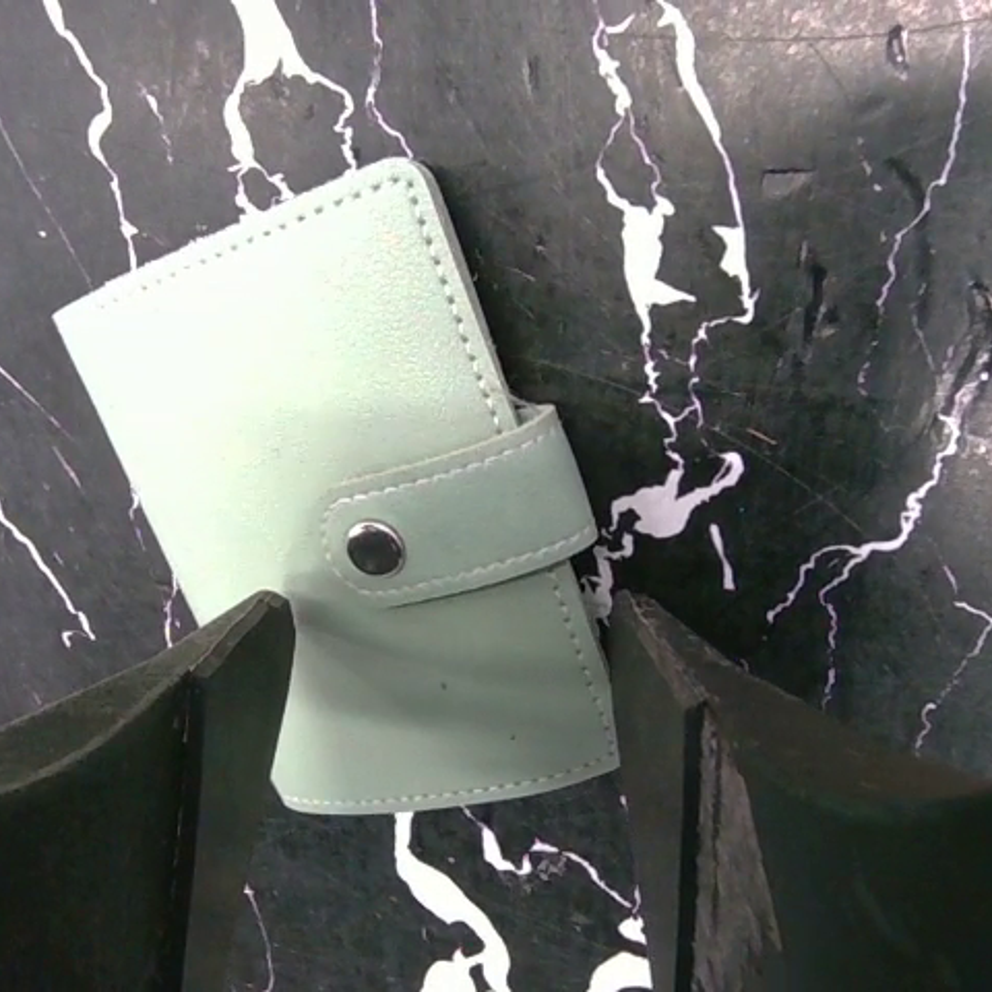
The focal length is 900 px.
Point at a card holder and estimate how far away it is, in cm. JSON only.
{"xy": [352, 480], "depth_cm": 14.1}
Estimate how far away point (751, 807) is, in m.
0.07
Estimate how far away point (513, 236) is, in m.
0.14
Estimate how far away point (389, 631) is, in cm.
15.1
